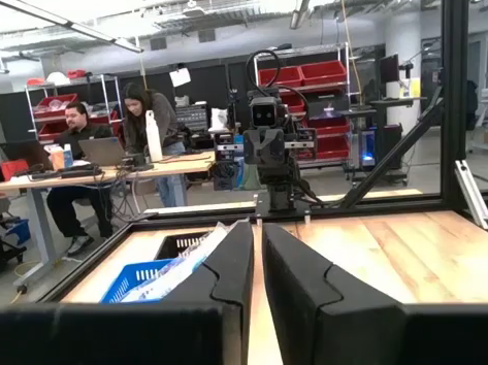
- Should the arm shift up or down, in the image from its camera, to be aimed at the blue bin seen at (x=136, y=272)?
Options: up | down
- down
- How much distance separates the camera from the blue bin seen at (x=136, y=272)?
Options: 22.4 centimetres | 33.2 centimetres | 49.2 centimetres | 15.1 centimetres
- 49.2 centimetres
- Can you see if the blue bin seen at (x=136, y=272) is left of the fingertips?
Options: No | Yes
- Yes
